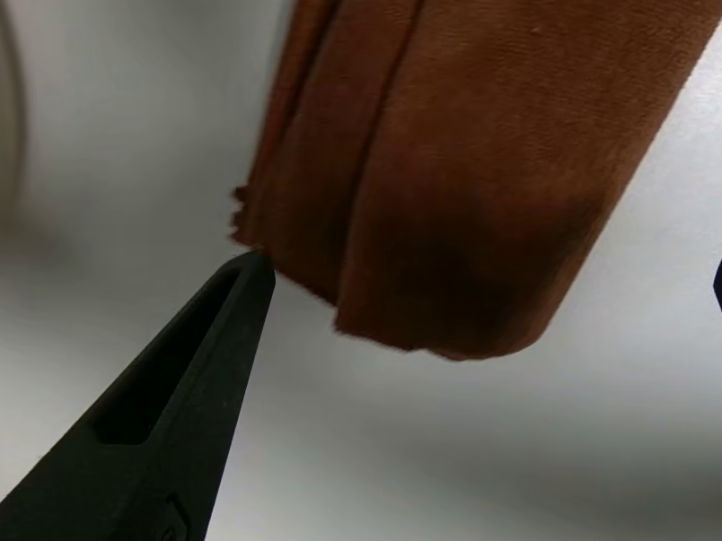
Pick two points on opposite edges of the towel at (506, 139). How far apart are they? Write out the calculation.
Actual size: about 10.4 cm
Edges: (278, 69), (630, 177)
Apparent size = sqrt((630 - 278)^2 + (177 - 69)^2) = 368 px
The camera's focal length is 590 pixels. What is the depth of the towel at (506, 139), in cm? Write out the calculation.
Distance = focal length * actual size / apparent size = 590 * 10.4 / 368 = 16.7 cm
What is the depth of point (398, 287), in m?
0.164
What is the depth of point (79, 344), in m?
0.227
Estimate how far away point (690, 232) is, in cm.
19.4
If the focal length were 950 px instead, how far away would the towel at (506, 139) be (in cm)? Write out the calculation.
Distance = focal length * actual size / apparent size = 950 * 10.4 / 368 = 26.8 cm
